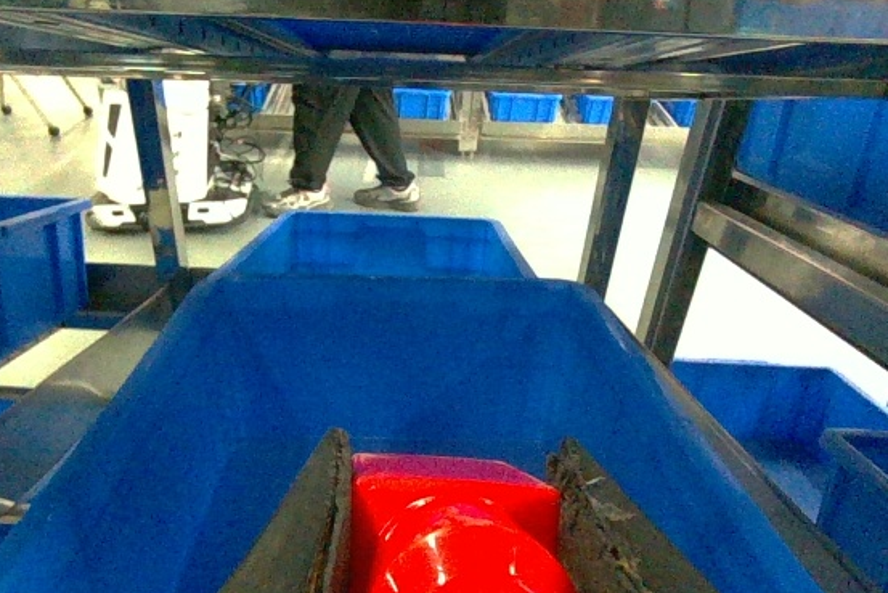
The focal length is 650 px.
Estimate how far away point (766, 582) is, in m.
0.258
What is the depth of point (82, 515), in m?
0.298
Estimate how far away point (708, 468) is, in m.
0.317
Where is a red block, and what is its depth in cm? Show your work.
Pixel: (455, 584)
Opposite edges: (350, 570), (564, 570)
Span in pixels = 564 − 350 = 214 px
Physical span ≈ 2.5 cm
Depth = focal length × physical span / span in pixels = 650 × 2.5 / 214 = 7.6 cm
